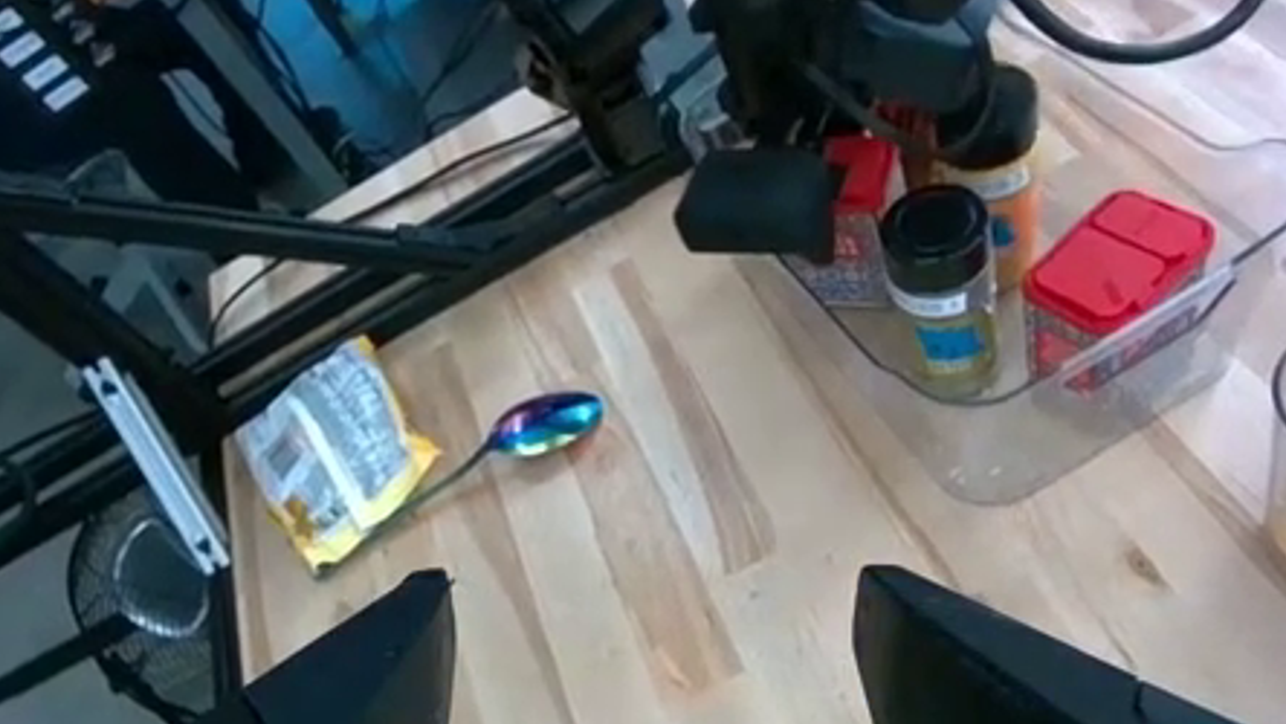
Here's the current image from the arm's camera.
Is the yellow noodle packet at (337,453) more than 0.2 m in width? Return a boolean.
False
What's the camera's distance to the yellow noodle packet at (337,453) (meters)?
0.572 m.
